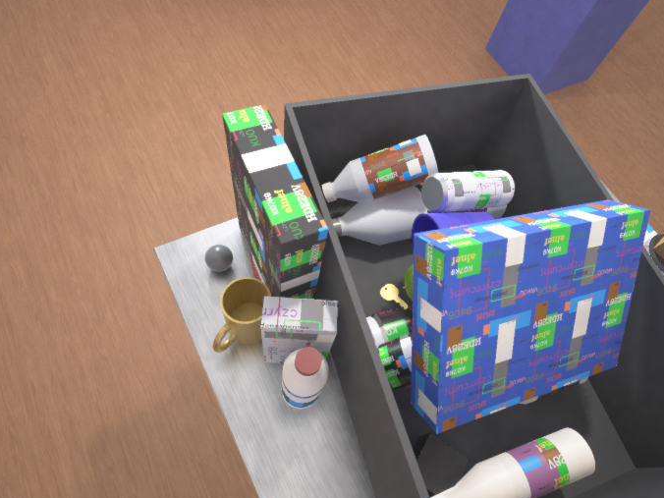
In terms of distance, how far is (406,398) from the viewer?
64.7 cm

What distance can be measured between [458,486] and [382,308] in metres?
0.276

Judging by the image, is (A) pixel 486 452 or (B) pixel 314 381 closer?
(B) pixel 314 381

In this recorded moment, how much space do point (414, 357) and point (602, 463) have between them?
15.33 inches

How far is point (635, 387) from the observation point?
0.605 metres

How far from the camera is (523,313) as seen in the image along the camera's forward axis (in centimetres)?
47.3

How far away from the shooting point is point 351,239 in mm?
764

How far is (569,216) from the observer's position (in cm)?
48.9

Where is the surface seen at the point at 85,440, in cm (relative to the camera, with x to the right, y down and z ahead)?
(-64.6, 50.6, 119.0)

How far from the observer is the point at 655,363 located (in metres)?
0.565

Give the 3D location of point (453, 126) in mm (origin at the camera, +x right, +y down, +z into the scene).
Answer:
(208, -209, 741)

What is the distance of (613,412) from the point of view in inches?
25.71

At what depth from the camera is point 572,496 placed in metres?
0.606

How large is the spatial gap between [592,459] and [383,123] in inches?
21.41

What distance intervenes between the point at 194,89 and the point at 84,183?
565mm
